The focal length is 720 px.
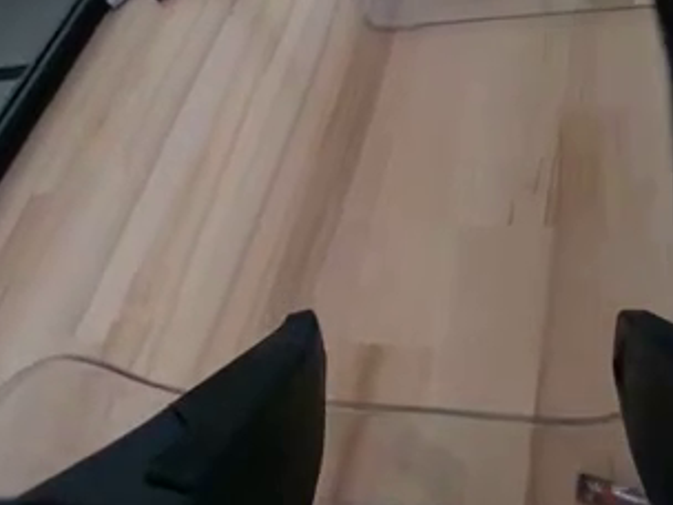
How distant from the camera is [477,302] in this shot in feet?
1.065

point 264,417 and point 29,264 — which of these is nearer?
point 264,417

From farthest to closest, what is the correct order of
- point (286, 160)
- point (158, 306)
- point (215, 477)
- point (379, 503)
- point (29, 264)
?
point (29, 264) → point (286, 160) → point (158, 306) → point (379, 503) → point (215, 477)

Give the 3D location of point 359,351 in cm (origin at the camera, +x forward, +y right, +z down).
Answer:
(33.4, 1.2, 4.5)

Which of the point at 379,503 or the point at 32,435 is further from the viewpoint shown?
the point at 32,435

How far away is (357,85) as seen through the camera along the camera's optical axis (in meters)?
0.439

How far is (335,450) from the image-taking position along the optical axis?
31.1 cm

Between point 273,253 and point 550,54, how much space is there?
0.627 ft

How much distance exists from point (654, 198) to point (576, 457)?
12.6 cm

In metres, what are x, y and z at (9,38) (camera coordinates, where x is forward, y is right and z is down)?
(2.640, -1.169, -0.771)

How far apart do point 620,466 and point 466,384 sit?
0.230 feet

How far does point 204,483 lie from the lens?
0.062m

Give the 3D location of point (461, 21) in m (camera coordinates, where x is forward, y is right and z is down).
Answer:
(0.437, 0.079, -0.145)

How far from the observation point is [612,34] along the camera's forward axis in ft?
1.263

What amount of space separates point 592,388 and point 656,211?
0.091 metres

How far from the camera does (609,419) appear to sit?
27.3 centimetres

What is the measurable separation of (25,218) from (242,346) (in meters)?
0.214

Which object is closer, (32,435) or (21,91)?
(32,435)

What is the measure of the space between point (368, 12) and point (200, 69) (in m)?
0.131

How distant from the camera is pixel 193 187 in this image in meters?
0.443

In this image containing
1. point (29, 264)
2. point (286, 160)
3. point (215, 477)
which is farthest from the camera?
point (29, 264)

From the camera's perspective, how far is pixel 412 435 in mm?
301

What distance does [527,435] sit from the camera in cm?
28.2
